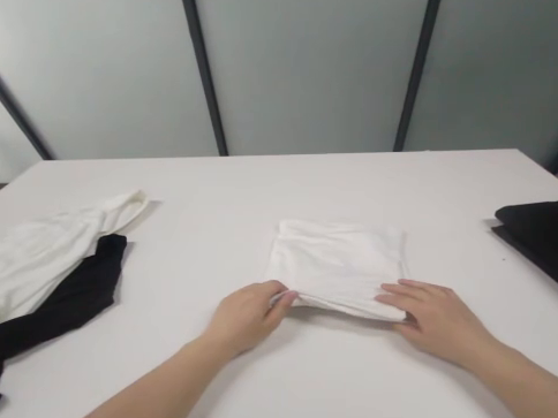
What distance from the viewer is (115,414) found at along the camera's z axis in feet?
0.963

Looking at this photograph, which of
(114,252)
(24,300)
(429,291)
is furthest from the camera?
(114,252)

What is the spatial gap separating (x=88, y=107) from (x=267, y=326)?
199.2cm

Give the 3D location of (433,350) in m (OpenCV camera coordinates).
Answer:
(0.171, 0.209, 0.361)

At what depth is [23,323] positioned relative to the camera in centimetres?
45.6

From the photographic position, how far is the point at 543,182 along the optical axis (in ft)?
2.524

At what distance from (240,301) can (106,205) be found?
44.1 centimetres

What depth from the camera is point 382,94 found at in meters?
1.915

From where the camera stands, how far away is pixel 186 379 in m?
0.336

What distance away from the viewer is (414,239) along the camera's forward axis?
0.583 m

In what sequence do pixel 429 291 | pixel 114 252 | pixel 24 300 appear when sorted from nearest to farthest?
pixel 429 291 → pixel 24 300 → pixel 114 252

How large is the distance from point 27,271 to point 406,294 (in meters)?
0.532

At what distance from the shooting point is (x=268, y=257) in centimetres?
56.2

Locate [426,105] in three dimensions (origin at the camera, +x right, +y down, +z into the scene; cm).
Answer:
(77.2, -69.2, 197.6)

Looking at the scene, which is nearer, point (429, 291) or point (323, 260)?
point (429, 291)

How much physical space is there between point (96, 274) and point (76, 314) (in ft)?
0.296

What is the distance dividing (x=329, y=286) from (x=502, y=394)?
24.3 centimetres

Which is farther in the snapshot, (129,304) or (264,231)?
(264,231)

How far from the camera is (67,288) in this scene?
1.693 feet

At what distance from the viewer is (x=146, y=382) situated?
0.320 m

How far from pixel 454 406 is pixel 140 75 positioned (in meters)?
2.011

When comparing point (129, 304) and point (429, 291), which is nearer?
point (429, 291)

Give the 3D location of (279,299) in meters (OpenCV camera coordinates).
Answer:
(0.001, 0.148, 0.415)
